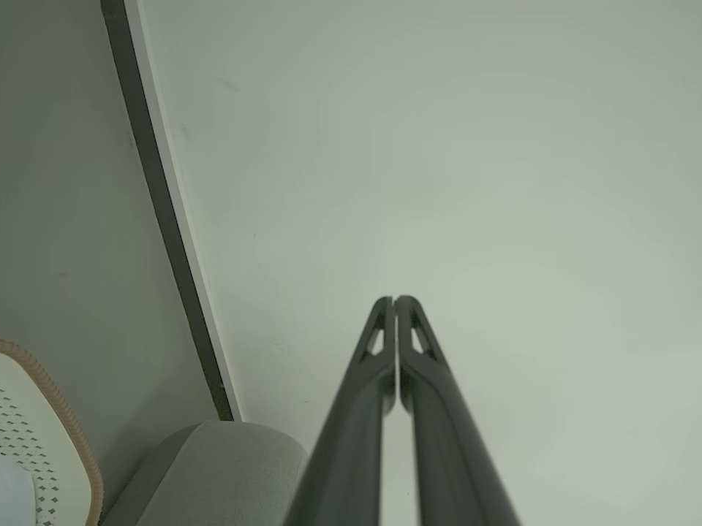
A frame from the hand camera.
Are the camera and the white wall located at (504, 182) more than 300 mm apart? (Y/N) Y
I'm checking: the spot at (121, 226) further than 400 mm from the camera? (Y/N) Y
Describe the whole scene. A dark gripper points forward in front of a large, plain, pale surface. A dark strip runs along the left edge of that surface, with a grey area beyond it. At the lower left are a rounded grey object and part of a pale item with small dark marks and a tan edge.
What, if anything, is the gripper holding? The gripper is not holding anything.
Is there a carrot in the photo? No, there is no carrot in view.
I'd like to know the distance between the spot at (494, 342) and the white wall located at (504, 182). 376 mm
